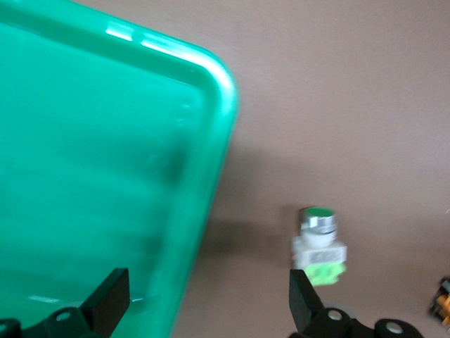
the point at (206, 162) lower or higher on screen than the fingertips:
higher
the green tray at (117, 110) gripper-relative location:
0.07 m left, 0.11 m up, 0.06 m forward
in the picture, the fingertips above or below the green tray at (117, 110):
below
